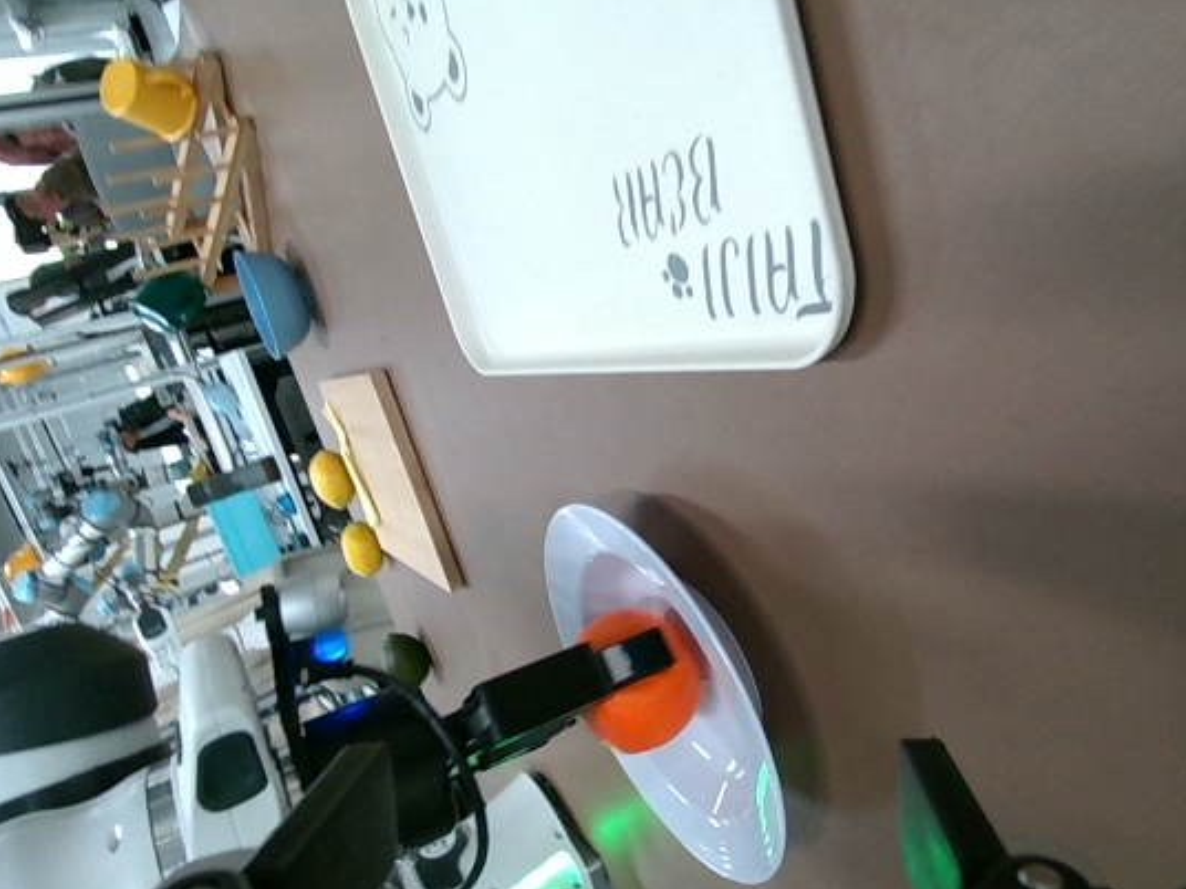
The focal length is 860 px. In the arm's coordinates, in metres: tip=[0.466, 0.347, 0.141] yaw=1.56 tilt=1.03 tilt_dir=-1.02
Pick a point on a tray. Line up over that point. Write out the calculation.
Tray: pixel (594, 82)
Going straight down, the gripper lands at: (1086, 488)
Offset right in the image ≈ -0.242 m
Offset up in the image ≈ 0.069 m
Image right, in the arm's axes = (cos(yaw), sin(yaw)) = (cos(1.56), sin(1.56)) = (0.011, 1.000)
Image up, in the arm's axes = (-sin(yaw), cos(yaw)) = (-1.000, 0.011)
Move = offset right · image right + offset up · image up = -0.242 · (0.011, 1.000) + 0.069 · (-1.000, 0.011) = (-0.072, -0.241) m
New position = tip + move = (0.466, 0.347) + (-0.072, -0.241) = (0.394, 0.106) m
Distance to move = √((-0.072)² + (-0.241)²) = 0.252 m
Lined up before the move (within 0.02 m)? 0.252 ≥ 0.02, so no
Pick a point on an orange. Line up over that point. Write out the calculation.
Orange: pixel (642, 715)
Going straight down, the gripper lands at: (1086, 488)
Offset right in the image ≈ -0.168 m
Offset up in the image ≈ -0.227 m
Image right, in the arm's axes = (cos(yaw), sin(yaw)) = (cos(1.56), sin(1.56)) = (0.011, 1.000)
Image up, in the arm's axes = (-sin(yaw), cos(yaw)) = (-1.000, 0.011)
Move = offset right · image right + offset up · image up = -0.168 · (0.011, 1.000) + (-0.227) · (-1.000, 0.011) = (0.225, -0.170) m
New position = tip + move = (0.466, 0.347) + (0.225, -0.170) = (0.691, 0.177) m
Distance to move = √(0.225² + (-0.170)²) = 0.282 m
Lined up before the move (within 0.02 m)? 0.282 ≥ 0.02, so no
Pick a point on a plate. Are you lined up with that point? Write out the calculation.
Plate: pixel (711, 781)
Going straight down, the gripper lands at: (1086, 488)
Offset right in the image ≈ -0.147 m
Offset up in the image ≈ -0.285 m
Image right, in the arm's axes = (cos(yaw), sin(yaw)) = (cos(1.56), sin(1.56)) = (0.011, 1.000)
Image up, in the arm's axes = (-sin(yaw), cos(yaw)) = (-1.000, 0.011)
Move = offset right · image right + offset up · image up = -0.147 · (0.011, 1.000) + (-0.285) · (-1.000, 0.011) = (0.283, -0.150) m
New position = tip + move = (0.466, 0.347) + (0.283, -0.150) = (0.749, 0.197) m
Distance to move = √(0.283² + (-0.150)²) = 0.320 m
Lined up (within 0.02 m)? 0.320 ≥ 0.02, so no
